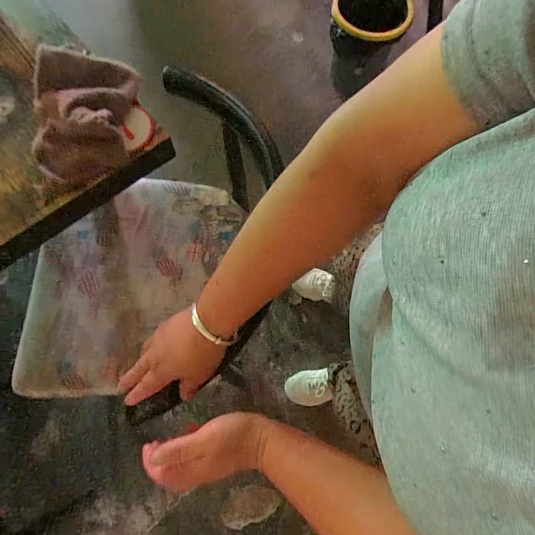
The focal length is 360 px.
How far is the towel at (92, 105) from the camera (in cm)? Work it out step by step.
Edges: (76, 52), (76, 183)
Actual size ≈ 18.0 cm
Apparent size = 183 − 52 = 131 px
Distance from the camera = focal length × actual size ÷ apparent size = 360 × 18.0 ÷ 131 = 49.5 cm
